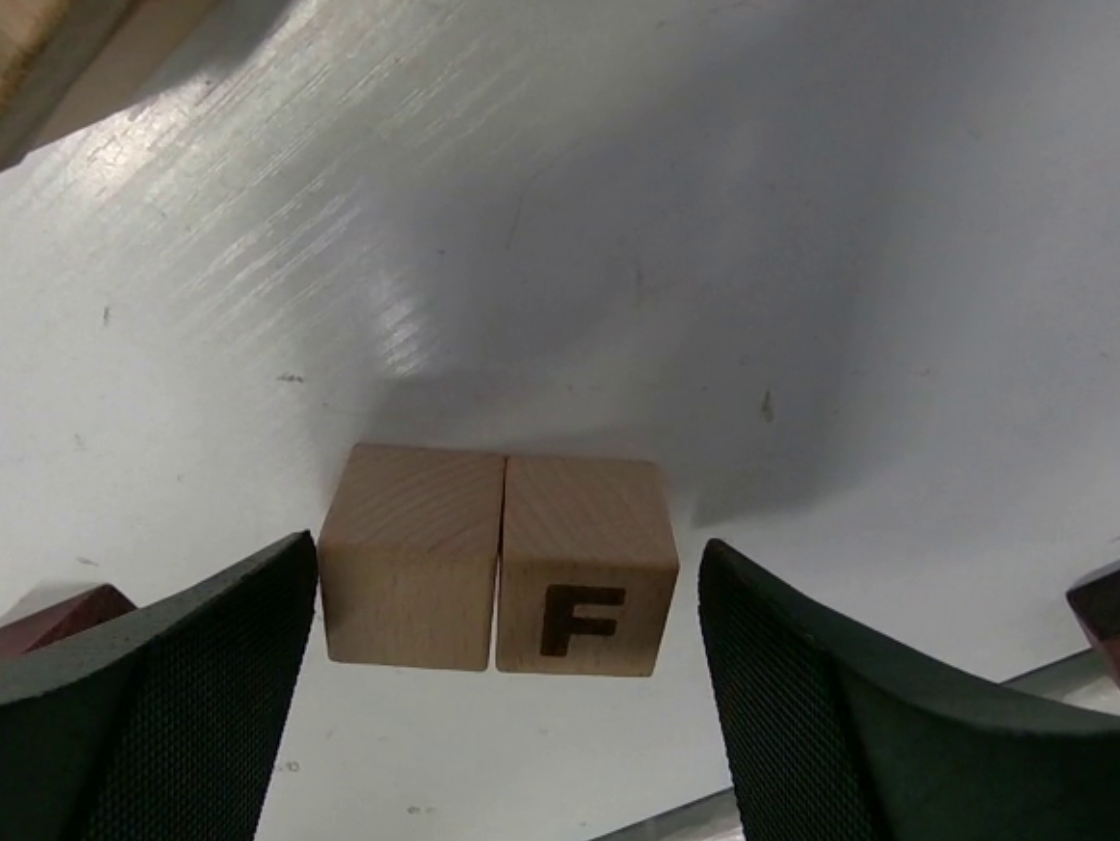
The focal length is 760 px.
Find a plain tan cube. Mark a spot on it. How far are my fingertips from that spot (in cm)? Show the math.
Where the fingertips would meet: pixel (503, 546), depth ≈ 14.9 cm
Plain tan cube: pixel (413, 523), depth ≈ 12.9 cm
Ahead = object depth - fingertip depth = 12.9 - 14.9 = -2.0 cm
Right of the fingertips ≈ -1.5 cm
Down from the fingertips ≈ -0.6 cm
Distance = sqrt(ahead^2 + right^2 + down^2) = sqrt((-2.0)^2 + (-1.5)^2 + (-0.6)^2) = 2.6 cm
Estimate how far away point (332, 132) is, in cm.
11.5
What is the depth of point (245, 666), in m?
0.11
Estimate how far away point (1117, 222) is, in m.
0.12
